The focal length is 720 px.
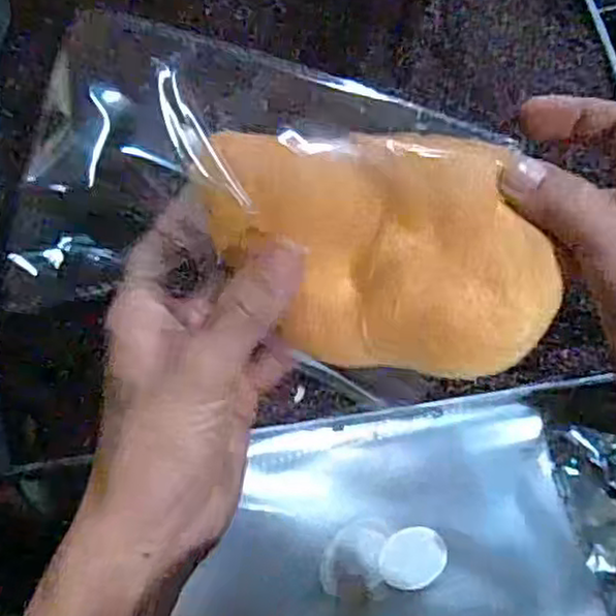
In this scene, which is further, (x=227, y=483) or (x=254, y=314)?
(x=227, y=483)

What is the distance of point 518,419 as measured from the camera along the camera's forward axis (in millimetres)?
442

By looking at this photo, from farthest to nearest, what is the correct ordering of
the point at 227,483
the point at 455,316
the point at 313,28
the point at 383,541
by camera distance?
the point at 313,28, the point at 383,541, the point at 227,483, the point at 455,316

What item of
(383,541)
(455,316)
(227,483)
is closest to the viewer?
(455,316)

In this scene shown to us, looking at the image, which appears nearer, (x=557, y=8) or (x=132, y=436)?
(x=132, y=436)

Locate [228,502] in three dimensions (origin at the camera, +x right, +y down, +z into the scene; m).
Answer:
(-0.030, 0.074, 0.288)

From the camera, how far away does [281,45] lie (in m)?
0.52

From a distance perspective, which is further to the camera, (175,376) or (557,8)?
(557,8)

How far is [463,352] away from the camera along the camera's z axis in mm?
248

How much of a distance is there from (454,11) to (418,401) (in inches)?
11.58

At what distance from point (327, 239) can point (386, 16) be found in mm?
335

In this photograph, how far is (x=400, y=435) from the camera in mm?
448

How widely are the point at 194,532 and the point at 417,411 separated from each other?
0.21 meters

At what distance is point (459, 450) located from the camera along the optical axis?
0.44 metres

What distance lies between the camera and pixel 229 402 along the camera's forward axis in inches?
10.43

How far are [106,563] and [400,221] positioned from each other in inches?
6.00

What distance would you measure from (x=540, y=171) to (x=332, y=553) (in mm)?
255

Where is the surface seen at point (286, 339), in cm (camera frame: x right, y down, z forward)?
(-0.8, 1.1, 26.4)

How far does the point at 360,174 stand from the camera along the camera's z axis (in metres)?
0.27

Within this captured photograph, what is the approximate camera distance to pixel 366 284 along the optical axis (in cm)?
26.0

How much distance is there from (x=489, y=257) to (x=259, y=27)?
1.132 feet

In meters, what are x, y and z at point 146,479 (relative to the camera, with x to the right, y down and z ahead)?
(-0.055, 0.057, 0.252)

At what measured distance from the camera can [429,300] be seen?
25.4 cm
